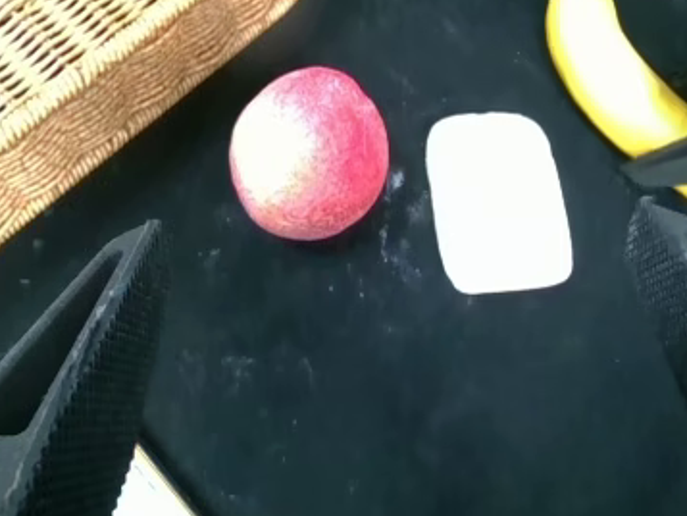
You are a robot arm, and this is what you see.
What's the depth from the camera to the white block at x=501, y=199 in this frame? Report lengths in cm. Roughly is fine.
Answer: 30 cm
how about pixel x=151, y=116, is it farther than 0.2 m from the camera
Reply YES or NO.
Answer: YES
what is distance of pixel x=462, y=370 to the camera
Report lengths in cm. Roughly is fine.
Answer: 29 cm
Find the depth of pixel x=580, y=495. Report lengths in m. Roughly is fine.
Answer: 0.28 m
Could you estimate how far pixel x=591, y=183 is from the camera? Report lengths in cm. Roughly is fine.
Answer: 32 cm
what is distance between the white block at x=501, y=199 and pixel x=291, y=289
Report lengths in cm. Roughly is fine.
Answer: 11 cm
